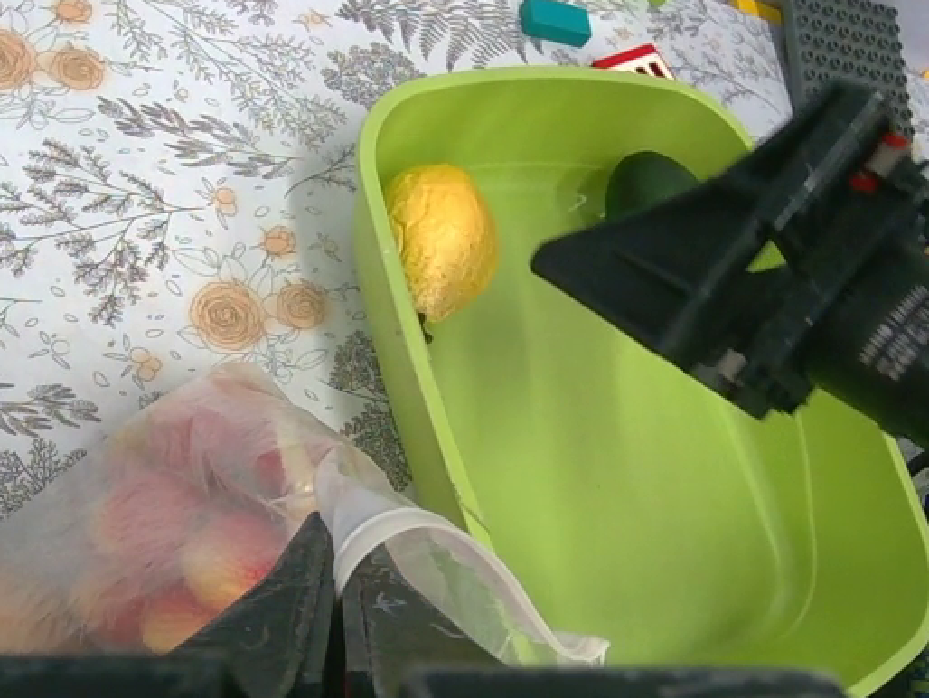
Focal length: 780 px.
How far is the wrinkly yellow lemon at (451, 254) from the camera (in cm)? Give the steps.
Physical size ~ 7.3 cm
Endpoints: (425, 165), (466, 304)
Size in the image = sqrt((466 - 425)**2 + (304 - 165)**2) = 145 px
Depth = focal length * physical size / size in the image = 780 * 7.3 / 145 = 39.3 cm
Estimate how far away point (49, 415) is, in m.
0.358
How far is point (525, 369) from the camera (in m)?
0.455
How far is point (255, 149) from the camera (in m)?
0.440
